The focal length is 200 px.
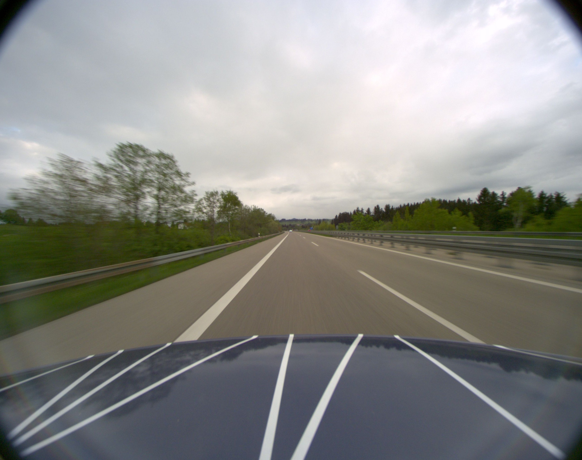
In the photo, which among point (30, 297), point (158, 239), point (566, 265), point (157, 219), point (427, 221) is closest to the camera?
point (30, 297)

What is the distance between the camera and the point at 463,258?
987 centimetres

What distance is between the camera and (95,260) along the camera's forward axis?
10.5m

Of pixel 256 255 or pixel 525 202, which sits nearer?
pixel 256 255

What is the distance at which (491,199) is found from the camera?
75.1 meters

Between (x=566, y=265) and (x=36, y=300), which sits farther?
(x=566, y=265)

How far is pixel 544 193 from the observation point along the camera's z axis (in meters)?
72.7

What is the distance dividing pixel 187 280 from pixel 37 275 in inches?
265

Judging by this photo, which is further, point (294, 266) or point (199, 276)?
point (294, 266)

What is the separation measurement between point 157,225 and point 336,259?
59.2 ft

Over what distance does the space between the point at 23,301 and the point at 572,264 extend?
1215cm

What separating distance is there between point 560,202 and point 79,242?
390 ft

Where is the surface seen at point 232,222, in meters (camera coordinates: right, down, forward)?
(-12.18, -1.96, 41.37)

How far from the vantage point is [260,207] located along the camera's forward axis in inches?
3095

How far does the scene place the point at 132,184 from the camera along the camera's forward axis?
1623 cm

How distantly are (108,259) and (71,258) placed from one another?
1.94 metres

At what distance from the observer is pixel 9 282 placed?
8.47m

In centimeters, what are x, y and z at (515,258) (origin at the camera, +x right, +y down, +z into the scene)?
(707, 82, 647)

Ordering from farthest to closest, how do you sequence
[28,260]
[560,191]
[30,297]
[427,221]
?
[560,191], [427,221], [28,260], [30,297]

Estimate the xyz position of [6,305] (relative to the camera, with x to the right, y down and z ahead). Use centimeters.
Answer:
(-498, 128, 356)

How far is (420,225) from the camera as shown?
156 ft

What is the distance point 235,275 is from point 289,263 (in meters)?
3.09

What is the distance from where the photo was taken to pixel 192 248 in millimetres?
20158
